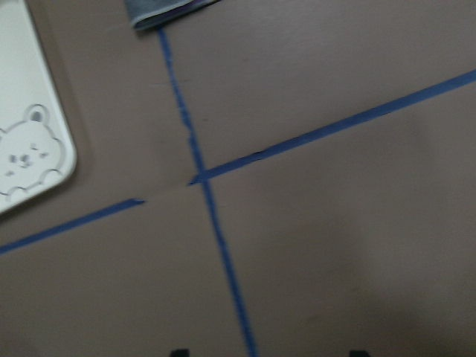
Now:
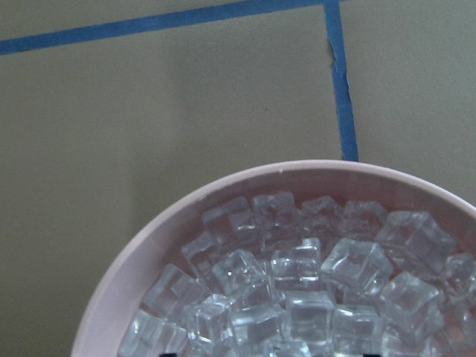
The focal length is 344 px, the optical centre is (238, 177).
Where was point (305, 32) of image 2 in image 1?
out of view
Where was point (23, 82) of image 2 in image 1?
[381, 139]
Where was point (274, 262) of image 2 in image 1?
out of view
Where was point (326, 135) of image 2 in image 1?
out of view
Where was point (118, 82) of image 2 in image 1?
[460, 124]
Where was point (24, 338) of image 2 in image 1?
[425, 329]
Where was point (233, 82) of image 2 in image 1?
out of view
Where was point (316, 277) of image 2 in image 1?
out of view
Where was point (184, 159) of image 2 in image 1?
out of view
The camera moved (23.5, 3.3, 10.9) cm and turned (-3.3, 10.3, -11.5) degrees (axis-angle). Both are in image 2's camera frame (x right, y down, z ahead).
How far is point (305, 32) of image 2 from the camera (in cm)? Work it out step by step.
Same point in image 1: out of view, so can't triangulate
Depth ~ 22.9 cm
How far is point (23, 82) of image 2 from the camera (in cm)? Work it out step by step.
Same point in image 1: (381, 139)
Lens distortion: small
With the camera's turn undone = (381, 139) rotated by (3.3, -10.3, 11.5) degrees = (320, 144)
Parallax in x = 320 - 23 = 297 px
Pixels from centre = 320 - 238 = 82 px
Depth = (focal length * move right - pixels from centre * move ahead) / parallax = (344 * 23.5 - 82 * 10.9) / 297 = (8084 - 893.8) / 297 = 7190.2 / 297 = 24.2 cm
